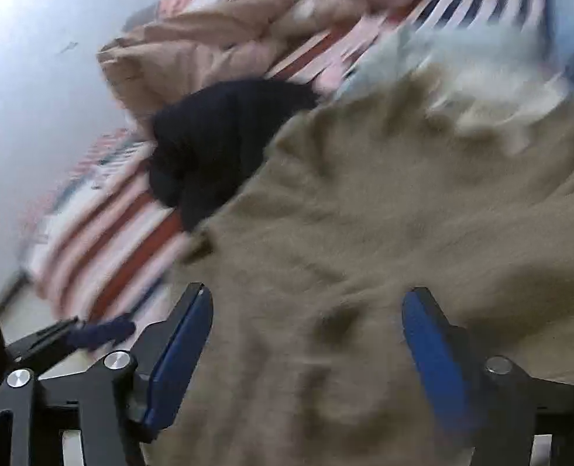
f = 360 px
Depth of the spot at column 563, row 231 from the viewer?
0.221 m
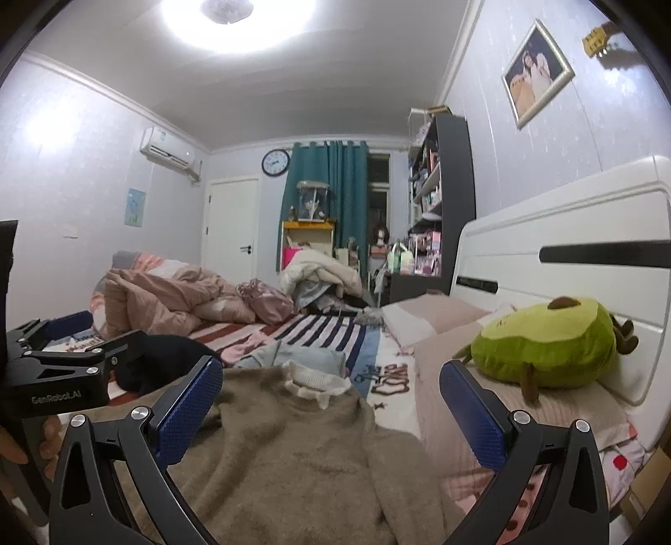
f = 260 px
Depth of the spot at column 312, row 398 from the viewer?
0.510 m
